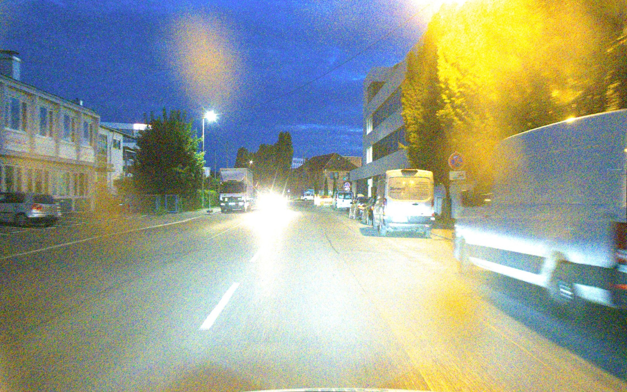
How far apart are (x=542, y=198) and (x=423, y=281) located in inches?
110

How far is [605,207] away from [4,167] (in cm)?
2846

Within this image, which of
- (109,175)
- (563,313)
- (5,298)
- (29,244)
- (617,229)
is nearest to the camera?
(617,229)

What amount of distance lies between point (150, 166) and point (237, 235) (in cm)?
3223

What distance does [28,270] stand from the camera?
1082 centimetres

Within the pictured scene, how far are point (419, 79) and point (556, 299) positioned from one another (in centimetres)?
2259

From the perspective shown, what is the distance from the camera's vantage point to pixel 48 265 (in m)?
11.8

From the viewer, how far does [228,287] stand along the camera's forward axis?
8.64 m

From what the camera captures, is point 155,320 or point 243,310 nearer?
point 155,320

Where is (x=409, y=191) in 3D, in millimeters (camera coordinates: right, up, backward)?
(3423, 47, -19961)

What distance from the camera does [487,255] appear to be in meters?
9.32

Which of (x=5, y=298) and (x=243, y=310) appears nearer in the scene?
(x=243, y=310)

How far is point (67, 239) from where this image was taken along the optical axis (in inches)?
726

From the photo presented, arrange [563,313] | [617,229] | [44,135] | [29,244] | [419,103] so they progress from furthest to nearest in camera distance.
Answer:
[44,135] → [419,103] → [29,244] → [563,313] → [617,229]

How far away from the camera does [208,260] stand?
1225 cm

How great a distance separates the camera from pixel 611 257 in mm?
5997

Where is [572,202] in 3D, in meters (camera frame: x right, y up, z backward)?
(3.28, -0.11, -6.81)

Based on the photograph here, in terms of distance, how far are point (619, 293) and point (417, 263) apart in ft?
21.1

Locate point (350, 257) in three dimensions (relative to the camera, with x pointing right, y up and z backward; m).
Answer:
(0.78, -1.53, -13.03)

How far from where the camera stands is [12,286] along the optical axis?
9.24 metres

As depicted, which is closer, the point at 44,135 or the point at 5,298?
the point at 5,298

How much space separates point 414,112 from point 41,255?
20.1m

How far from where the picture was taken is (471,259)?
1020cm
